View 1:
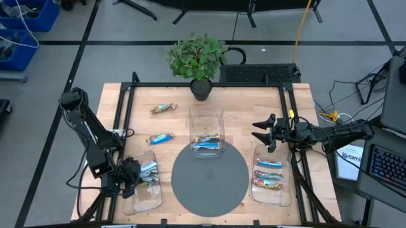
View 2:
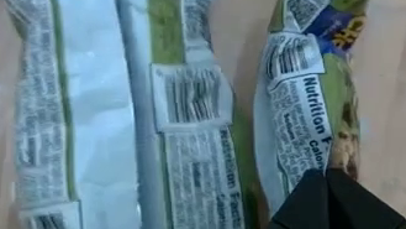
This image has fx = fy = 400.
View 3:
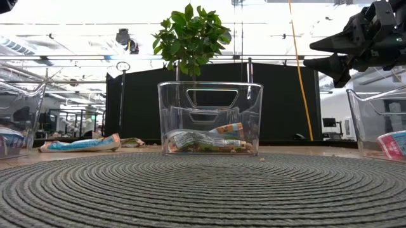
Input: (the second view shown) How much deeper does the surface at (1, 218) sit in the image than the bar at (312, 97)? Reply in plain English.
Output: Roughly 1.2 inches farther from the camera.
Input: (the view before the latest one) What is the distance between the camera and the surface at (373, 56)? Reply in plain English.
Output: The surface at (373, 56) sits about 6.6 inches away.
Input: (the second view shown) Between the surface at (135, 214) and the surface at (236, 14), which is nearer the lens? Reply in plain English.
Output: I'd say the surface at (135, 214).
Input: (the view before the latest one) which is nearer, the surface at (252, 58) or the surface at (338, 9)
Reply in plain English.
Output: Should be the surface at (338, 9).
